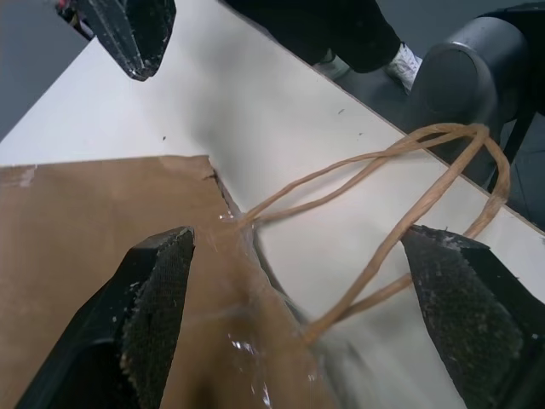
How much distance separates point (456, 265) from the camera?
0.07 meters

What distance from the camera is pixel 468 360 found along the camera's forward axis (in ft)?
0.23

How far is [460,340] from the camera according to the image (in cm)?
7.2

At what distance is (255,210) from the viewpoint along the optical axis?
0.544 feet

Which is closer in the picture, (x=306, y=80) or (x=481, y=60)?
(x=306, y=80)

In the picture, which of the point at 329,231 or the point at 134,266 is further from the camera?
the point at 329,231

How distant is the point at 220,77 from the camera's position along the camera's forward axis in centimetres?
24.5

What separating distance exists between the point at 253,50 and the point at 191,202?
0.13 metres

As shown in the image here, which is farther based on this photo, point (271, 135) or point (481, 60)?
point (481, 60)

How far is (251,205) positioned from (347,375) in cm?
9.0

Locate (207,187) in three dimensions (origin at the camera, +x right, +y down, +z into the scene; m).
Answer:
(-0.036, -0.010, 0.188)

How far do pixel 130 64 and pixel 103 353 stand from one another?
9.1 centimetres

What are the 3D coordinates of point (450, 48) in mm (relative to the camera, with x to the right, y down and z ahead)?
(154, -137, 289)

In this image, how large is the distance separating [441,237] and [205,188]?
0.430 feet

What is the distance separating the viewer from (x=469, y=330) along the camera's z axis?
6.9cm

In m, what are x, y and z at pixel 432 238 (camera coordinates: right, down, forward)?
(0.041, 0.008, 0.085)

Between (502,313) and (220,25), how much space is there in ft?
0.96

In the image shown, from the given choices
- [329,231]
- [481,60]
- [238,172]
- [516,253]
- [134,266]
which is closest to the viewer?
[134,266]

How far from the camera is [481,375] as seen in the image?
66 millimetres

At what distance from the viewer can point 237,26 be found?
266mm

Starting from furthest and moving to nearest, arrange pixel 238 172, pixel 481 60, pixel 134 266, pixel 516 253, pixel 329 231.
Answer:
1. pixel 481 60
2. pixel 238 172
3. pixel 329 231
4. pixel 516 253
5. pixel 134 266

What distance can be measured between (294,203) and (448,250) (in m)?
0.09

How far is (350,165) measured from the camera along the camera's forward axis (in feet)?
0.50
